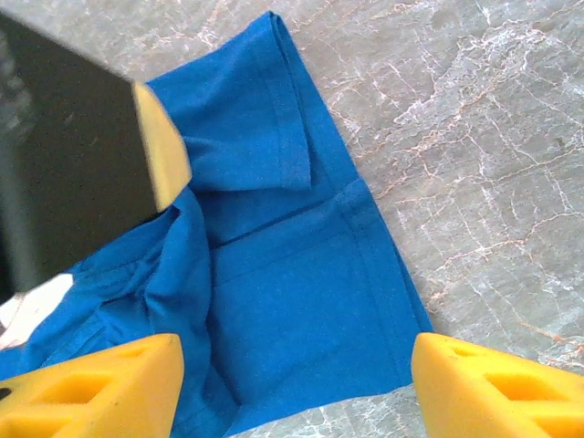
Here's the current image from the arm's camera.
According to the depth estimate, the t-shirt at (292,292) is 209 millimetres from the camera.
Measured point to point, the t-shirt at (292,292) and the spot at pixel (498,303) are 110 millimetres apart.
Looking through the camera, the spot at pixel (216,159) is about 223 millimetres away.
